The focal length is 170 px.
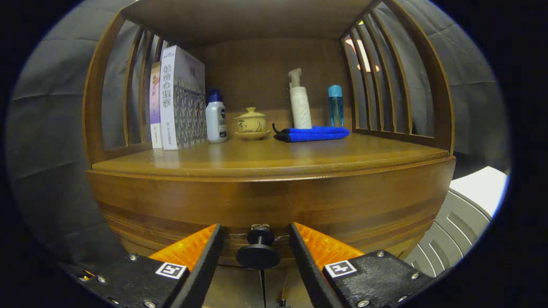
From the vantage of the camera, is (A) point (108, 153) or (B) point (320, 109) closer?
(A) point (108, 153)

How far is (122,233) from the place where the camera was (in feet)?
0.514

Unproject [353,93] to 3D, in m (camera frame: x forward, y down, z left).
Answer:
(0.447, -0.202, -0.241)

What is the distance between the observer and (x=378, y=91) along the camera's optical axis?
0.321 metres

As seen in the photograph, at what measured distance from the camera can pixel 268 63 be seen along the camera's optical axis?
1.489 ft

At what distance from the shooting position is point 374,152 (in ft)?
0.618

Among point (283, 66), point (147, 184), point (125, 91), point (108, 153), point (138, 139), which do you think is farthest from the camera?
point (283, 66)

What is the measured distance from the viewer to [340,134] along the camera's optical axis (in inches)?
13.24

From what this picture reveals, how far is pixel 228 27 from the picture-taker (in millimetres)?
341

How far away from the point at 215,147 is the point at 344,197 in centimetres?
24.2

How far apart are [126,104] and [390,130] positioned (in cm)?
54.6

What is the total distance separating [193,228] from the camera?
0.151 m

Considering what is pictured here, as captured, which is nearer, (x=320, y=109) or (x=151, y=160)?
(x=151, y=160)

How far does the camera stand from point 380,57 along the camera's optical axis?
0.857 ft

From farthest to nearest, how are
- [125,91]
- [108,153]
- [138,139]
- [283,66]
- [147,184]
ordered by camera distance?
[283,66] → [138,139] → [125,91] → [108,153] → [147,184]

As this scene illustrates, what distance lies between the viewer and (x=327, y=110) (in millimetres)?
485

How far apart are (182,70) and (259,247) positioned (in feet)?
1.240

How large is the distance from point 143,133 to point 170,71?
6.56 inches

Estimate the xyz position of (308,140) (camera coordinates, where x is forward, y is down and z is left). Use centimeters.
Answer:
(32.3, -2.9, -6.5)

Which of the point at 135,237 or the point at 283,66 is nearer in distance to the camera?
the point at 135,237

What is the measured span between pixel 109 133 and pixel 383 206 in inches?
16.69

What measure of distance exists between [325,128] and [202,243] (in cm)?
31.5

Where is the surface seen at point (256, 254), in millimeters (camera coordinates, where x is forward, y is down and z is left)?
(107, 86, 11)
